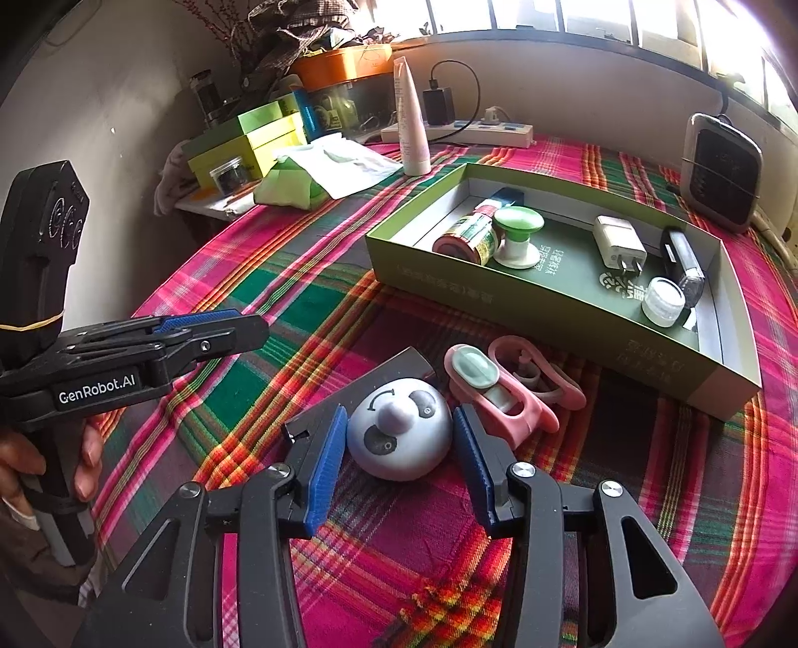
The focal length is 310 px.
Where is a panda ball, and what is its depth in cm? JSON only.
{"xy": [400, 430], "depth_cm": 11.2}
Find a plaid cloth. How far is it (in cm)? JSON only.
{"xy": [400, 566], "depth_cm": 9.4}
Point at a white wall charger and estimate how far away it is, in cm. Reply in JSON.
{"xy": [619, 243], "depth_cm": 15.9}
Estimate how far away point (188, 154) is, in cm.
51.3
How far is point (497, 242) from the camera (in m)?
0.180
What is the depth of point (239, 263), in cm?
26.8
